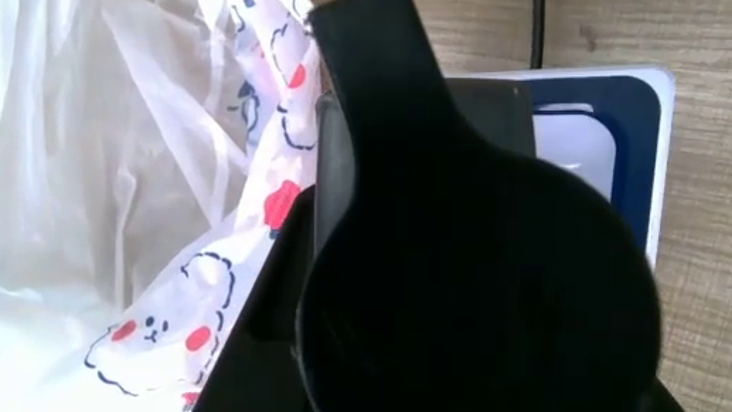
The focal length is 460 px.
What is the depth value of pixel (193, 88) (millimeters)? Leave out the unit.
290
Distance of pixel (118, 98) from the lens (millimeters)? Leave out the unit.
325
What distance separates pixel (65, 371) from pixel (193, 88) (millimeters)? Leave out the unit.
177
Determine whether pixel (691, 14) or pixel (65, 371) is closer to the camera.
pixel (691, 14)
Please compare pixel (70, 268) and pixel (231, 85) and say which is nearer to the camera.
pixel (231, 85)
